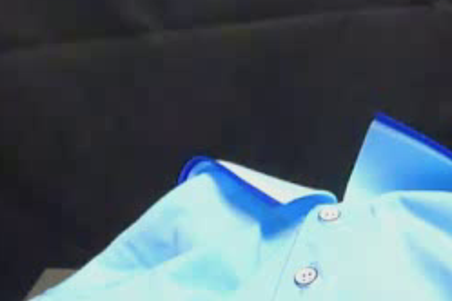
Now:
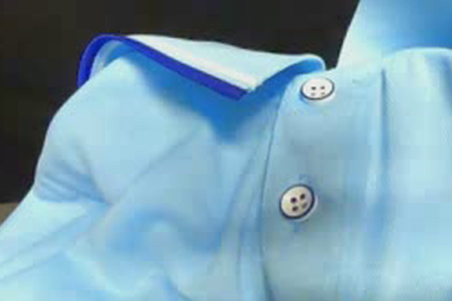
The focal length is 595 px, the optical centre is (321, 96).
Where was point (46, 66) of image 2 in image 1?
[90, 212]
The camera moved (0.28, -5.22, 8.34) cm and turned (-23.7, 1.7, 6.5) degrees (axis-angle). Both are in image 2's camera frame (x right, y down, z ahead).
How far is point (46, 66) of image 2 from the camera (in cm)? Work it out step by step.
Match in image 1: (90, 212)
Lens distortion: too large to triangulate
Depth ~ 61.4 cm
